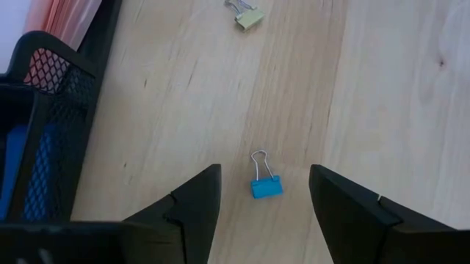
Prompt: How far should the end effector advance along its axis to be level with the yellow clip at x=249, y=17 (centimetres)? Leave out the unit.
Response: 6.6

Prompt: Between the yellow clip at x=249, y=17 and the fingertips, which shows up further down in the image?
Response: the fingertips

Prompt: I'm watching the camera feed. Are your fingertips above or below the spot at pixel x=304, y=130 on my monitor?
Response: below

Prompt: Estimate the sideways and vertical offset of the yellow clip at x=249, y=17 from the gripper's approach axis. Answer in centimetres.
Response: 0.3 to the left and 7.4 up

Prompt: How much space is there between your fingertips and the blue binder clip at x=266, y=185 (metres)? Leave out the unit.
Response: 0.022

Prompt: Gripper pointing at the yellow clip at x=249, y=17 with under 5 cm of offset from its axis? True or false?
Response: false

